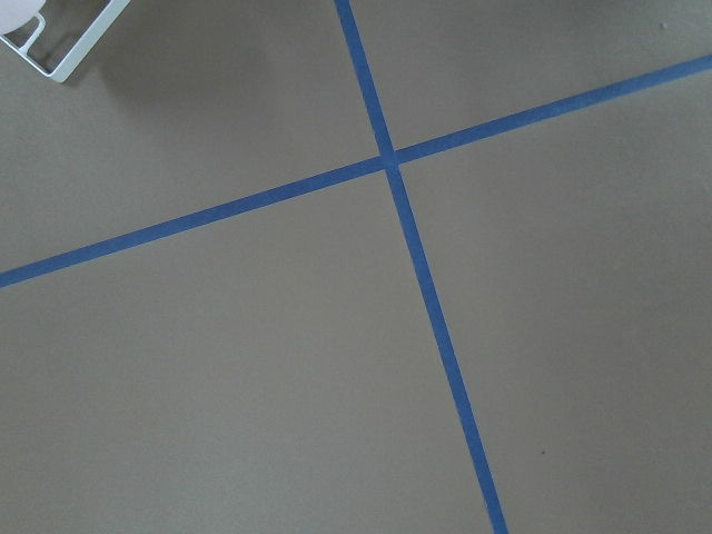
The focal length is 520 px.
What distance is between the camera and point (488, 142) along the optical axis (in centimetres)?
35.7

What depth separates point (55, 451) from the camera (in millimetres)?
371

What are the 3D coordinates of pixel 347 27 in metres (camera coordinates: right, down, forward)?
(-0.006, -0.167, 0.355)

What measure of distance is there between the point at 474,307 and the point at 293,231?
13.7 cm

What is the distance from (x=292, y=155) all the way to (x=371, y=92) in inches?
2.73

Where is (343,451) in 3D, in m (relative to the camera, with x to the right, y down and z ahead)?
(-0.009, 0.129, 0.367)

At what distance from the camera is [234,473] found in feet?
1.212

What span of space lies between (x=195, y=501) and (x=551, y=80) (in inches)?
15.23

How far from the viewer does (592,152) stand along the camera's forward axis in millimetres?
356

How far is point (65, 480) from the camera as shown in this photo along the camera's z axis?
372mm

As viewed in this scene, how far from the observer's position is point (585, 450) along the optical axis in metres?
0.365

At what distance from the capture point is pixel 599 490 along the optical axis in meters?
0.366

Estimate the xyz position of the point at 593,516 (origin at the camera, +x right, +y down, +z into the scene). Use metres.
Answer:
(0.169, 0.176, 0.367)

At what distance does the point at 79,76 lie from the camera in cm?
35.9

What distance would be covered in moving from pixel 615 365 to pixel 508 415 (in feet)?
0.270

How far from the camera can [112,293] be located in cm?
36.5

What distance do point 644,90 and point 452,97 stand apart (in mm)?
132

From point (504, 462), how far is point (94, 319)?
0.308 m
